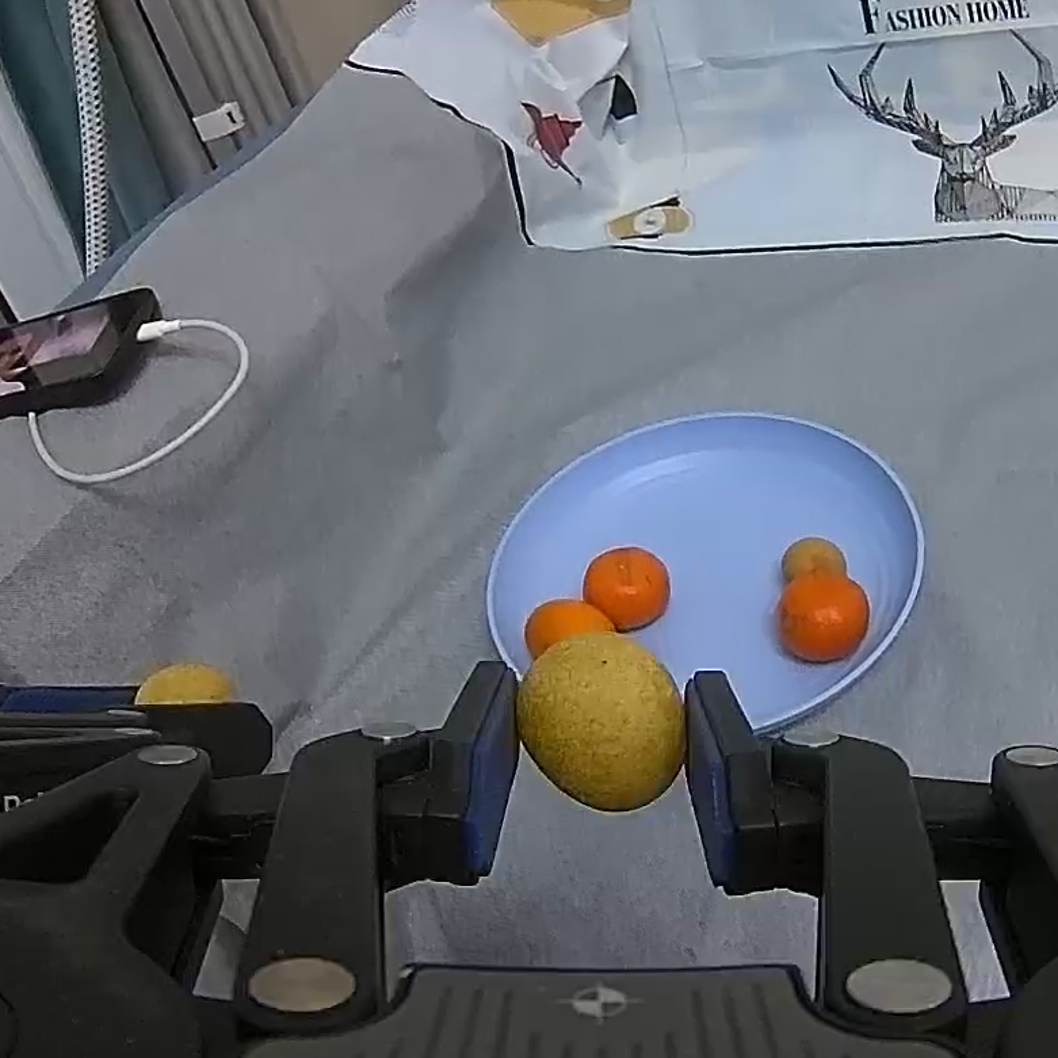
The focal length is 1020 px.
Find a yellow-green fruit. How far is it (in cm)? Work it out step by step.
Location: (600, 721)
Edge pixels: (547, 777), (660, 664)
Apparent size = √((660 − 547)² + (777 − 664)²) = 160 px
Actual size ≈ 2.1 cm
Depth = focal length × actual size / apparent size = 1020 × 2.1 / 160 = 13.4 cm
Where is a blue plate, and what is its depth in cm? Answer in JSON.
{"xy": [714, 489], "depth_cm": 50.2}
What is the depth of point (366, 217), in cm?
57.2
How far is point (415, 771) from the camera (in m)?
0.101
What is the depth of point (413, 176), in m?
0.608
